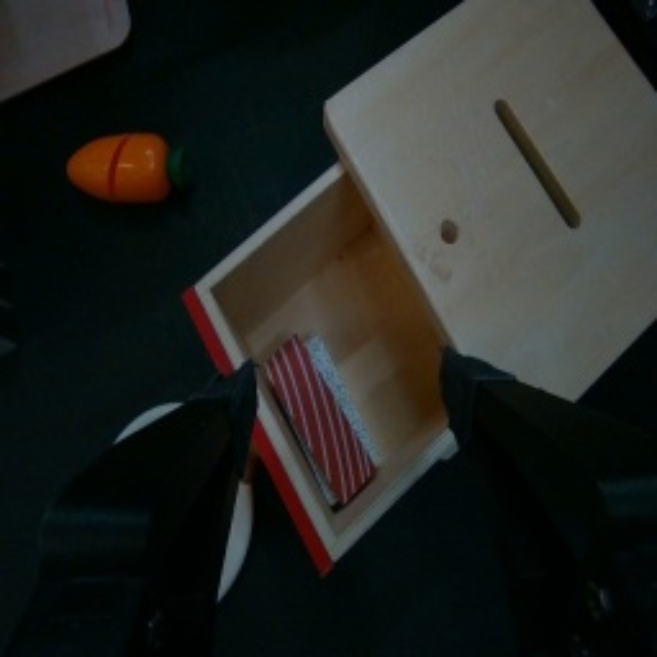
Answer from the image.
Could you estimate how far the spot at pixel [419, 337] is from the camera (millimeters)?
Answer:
The camera is separated from the spot at pixel [419, 337] by 270 mm.
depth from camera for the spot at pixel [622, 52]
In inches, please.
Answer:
The spot at pixel [622, 52] is at a depth of 8 in.
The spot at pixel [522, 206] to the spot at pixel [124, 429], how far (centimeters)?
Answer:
The real-world distance between the spot at pixel [522, 206] and the spot at pixel [124, 429] is approximately 25 cm.
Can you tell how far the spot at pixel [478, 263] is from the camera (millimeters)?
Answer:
The depth of the spot at pixel [478, 263] is 177 mm.
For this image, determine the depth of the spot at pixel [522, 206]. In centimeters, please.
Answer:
The depth of the spot at pixel [522, 206] is 18 cm.
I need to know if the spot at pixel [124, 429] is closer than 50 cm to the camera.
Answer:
Yes.
